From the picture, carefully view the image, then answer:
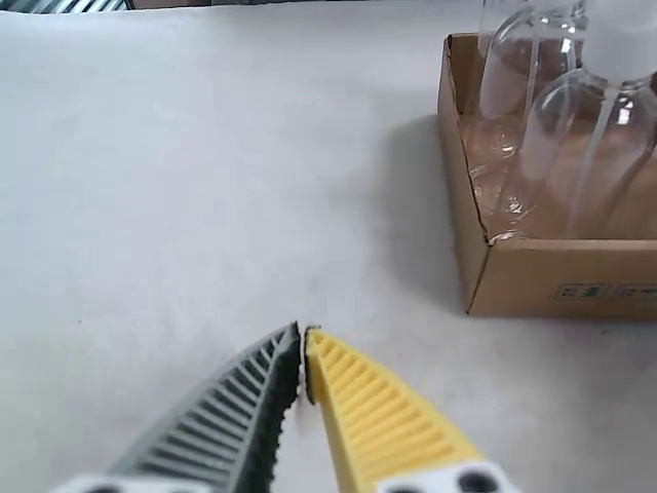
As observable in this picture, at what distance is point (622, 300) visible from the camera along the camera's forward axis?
18.6 centimetres

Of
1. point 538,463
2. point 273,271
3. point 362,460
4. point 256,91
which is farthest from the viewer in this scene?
point 256,91

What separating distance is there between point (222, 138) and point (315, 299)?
0.459ft

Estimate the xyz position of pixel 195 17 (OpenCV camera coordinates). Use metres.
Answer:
(-0.115, -0.198, 0.398)

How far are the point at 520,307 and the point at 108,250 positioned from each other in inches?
8.27

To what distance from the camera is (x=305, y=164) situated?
0.276 metres

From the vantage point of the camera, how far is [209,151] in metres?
0.292

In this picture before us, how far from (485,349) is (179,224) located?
171 mm

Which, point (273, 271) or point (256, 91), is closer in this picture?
point (273, 271)

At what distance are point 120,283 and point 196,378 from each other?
0.236 feet

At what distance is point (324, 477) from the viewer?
17.2cm

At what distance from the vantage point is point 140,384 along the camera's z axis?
8.03 inches

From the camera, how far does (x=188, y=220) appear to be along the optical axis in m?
0.259

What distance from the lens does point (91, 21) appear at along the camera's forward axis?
415 millimetres

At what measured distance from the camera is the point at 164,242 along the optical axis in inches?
9.89

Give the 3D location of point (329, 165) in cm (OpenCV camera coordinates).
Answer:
(0.0, -4.9, 27.3)

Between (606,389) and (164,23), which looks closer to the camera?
(606,389)

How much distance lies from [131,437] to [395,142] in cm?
20.5

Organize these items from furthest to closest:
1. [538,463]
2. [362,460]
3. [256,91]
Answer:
[256,91] > [538,463] > [362,460]

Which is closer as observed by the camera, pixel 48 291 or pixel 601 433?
pixel 601 433

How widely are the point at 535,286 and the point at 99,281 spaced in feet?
0.683

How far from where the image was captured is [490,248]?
6.60 inches

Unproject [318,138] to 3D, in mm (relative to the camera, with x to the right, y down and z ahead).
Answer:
(-7, -70, 289)
